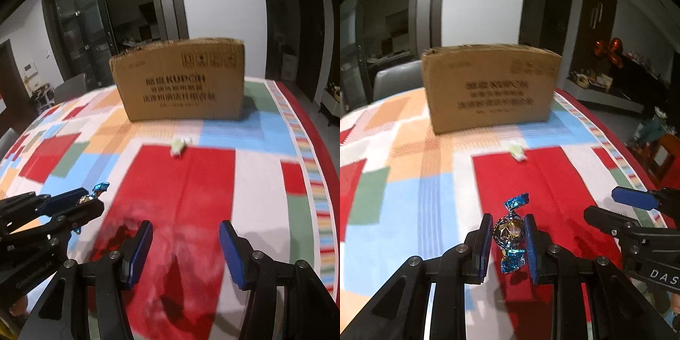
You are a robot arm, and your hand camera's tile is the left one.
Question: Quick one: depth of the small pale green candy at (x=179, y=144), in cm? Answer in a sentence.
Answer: From the lens, the small pale green candy at (x=179, y=144) is about 24.6 centimetres away.

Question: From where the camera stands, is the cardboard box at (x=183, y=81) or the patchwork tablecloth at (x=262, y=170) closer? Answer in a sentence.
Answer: Looking at the cardboard box at (x=183, y=81) and the patchwork tablecloth at (x=262, y=170), the camera sits closer to the patchwork tablecloth.

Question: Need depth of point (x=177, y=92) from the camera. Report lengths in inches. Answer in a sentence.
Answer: In this image, the depth of point (x=177, y=92) is roughly 10.2 inches.

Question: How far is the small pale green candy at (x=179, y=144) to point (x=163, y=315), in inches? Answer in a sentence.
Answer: The vector from the small pale green candy at (x=179, y=144) to point (x=163, y=315) has a length of 8.9 inches.

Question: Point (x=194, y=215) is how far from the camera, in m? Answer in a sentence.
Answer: The distance from the camera to point (x=194, y=215) is 0.177 metres.

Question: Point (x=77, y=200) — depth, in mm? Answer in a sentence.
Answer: From the viewpoint of this photo, point (x=77, y=200) is 146 millimetres away.

